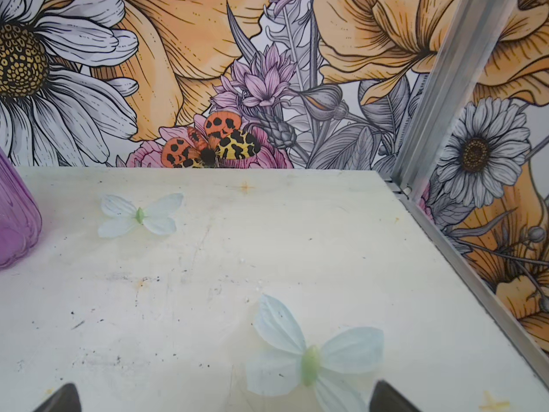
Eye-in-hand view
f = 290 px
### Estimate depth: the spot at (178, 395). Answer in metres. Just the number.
0.185

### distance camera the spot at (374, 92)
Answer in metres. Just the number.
0.448

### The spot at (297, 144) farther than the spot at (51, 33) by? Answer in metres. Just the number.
0.135

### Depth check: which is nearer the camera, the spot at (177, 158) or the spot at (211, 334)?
spot at (211, 334)

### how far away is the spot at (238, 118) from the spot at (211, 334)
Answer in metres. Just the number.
0.298

